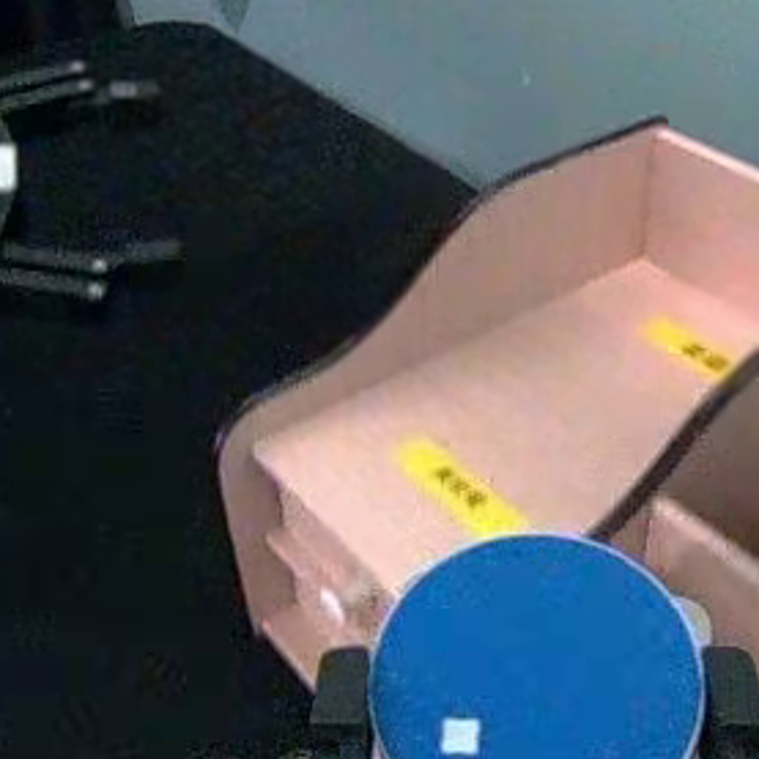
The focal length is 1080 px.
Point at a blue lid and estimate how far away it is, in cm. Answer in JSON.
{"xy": [538, 689], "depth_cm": 14.8}
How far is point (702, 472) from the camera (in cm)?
28.8
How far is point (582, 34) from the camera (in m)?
0.52
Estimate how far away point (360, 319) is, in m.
0.53
